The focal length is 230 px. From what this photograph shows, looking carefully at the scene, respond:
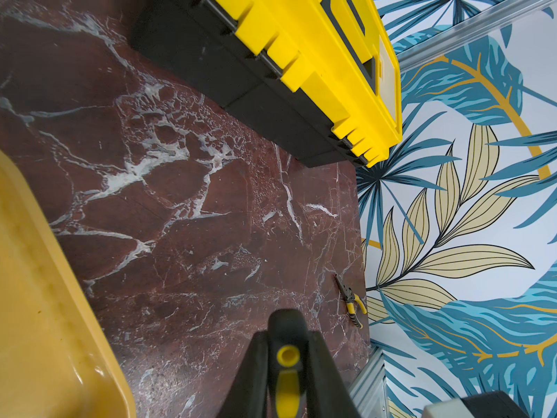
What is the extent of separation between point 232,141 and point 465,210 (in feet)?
1.795

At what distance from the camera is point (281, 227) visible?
1.329 feet

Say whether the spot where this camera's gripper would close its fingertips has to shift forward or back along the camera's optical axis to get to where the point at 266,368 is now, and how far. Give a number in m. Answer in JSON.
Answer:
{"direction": "back", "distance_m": 0.021}

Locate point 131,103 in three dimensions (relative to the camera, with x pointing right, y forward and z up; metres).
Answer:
(-0.153, 0.248, 0.103)

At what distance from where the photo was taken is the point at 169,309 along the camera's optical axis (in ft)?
0.847

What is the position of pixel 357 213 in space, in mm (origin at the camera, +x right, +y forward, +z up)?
(218, 638, -10)

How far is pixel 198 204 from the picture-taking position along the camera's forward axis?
0.968 ft

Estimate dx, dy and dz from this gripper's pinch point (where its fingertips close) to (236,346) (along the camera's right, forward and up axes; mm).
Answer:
(-59, 220, -121)

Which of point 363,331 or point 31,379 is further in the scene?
point 363,331

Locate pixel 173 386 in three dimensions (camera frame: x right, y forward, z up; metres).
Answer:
(-0.112, 0.254, -0.177)

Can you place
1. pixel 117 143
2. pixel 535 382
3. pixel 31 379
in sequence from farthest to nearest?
pixel 535 382
pixel 117 143
pixel 31 379

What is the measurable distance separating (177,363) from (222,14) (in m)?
0.313

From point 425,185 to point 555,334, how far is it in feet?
1.190

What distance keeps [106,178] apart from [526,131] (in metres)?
0.720

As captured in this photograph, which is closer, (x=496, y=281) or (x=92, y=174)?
(x=92, y=174)

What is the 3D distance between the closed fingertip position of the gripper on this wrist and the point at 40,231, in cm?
15.9

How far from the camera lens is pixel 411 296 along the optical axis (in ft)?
2.034

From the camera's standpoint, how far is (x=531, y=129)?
0.454 meters

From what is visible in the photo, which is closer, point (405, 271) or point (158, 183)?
point (158, 183)

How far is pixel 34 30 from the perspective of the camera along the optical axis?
7.88 inches

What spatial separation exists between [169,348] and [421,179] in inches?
24.75

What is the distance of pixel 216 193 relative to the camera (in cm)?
31.4

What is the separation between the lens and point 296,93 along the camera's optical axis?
25.4cm

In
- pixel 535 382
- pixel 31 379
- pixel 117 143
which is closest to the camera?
pixel 31 379

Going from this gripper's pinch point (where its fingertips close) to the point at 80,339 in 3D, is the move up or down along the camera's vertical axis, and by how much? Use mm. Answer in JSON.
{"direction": "down", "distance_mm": 45}

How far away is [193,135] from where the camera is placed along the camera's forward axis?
297 millimetres

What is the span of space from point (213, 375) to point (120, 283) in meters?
0.155
